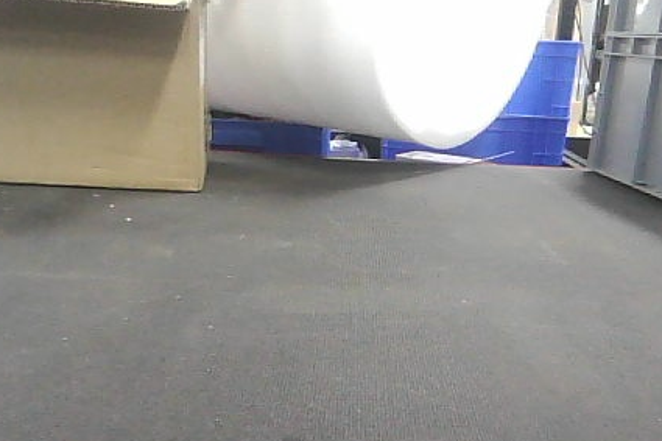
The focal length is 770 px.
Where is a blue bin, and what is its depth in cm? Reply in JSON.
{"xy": [544, 91], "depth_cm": 153.7}
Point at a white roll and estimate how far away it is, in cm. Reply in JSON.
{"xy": [424, 67], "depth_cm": 110.2}
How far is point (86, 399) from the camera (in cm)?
44.7
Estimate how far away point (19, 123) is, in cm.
96.5
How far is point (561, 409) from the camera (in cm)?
47.3
